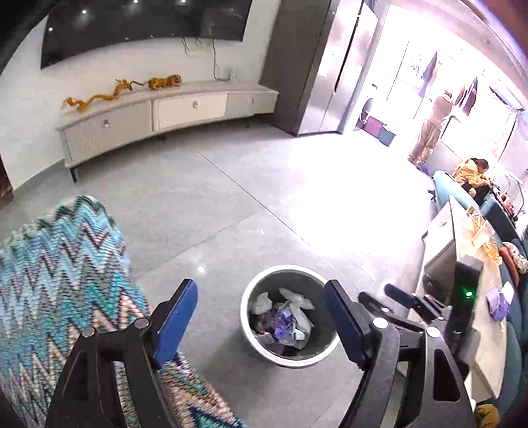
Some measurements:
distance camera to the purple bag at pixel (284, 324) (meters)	0.459
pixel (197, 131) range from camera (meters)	1.459
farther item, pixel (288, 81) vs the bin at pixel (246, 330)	pixel (288, 81)
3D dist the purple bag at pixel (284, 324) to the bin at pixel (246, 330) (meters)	0.130
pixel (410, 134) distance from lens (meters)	2.494
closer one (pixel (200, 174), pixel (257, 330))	pixel (257, 330)
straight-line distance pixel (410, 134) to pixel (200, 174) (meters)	3.495
